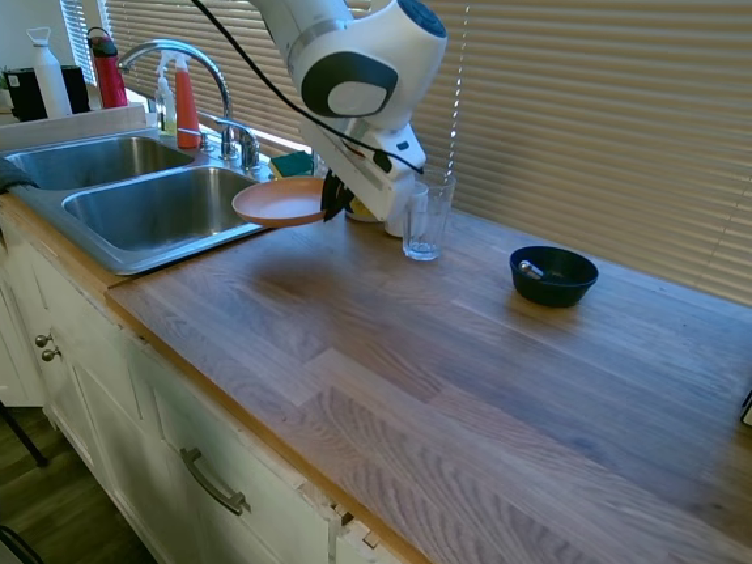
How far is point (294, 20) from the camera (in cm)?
55.9
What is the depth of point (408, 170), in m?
0.66
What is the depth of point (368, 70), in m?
0.54
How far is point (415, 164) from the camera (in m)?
0.66
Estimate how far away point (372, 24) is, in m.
0.54
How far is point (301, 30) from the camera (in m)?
0.55
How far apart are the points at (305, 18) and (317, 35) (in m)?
0.03
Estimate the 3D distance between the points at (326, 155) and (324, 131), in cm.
3.3
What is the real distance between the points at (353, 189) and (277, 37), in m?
0.22
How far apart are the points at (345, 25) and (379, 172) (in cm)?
18.5
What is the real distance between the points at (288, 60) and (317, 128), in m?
0.17
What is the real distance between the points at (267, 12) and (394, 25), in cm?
14.8
